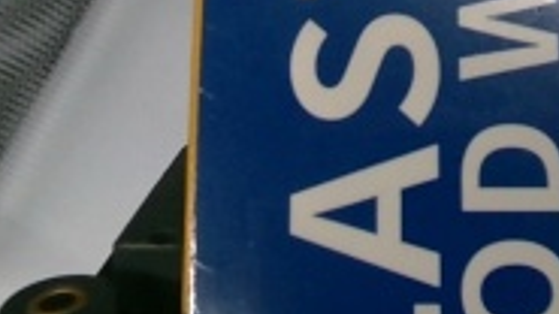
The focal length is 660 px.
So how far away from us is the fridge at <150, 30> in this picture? Not in view.
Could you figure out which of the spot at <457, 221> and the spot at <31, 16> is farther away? The spot at <31, 16>.
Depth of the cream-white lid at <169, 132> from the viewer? Cream-white lid not found.
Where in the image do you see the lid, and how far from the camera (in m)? Not in the image.
